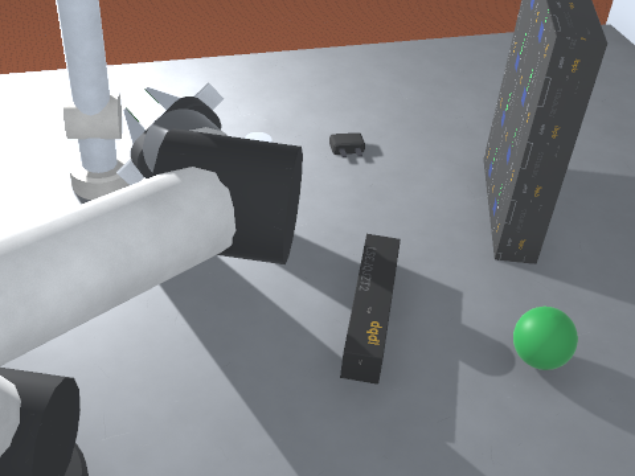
Question: distance from the ball at column 545, row 337 to the point at column 453, row 254? Measure in mm.
Answer: 204 mm.

Question: Tell me which of the point at column 46, row 113 and the ball at column 545, row 337 sits nearer to the lens.
Answer: The ball at column 545, row 337.

Question: Estimate the camera's range to the box at column 371, row 310. Measure in mm.
Answer: 887 mm.

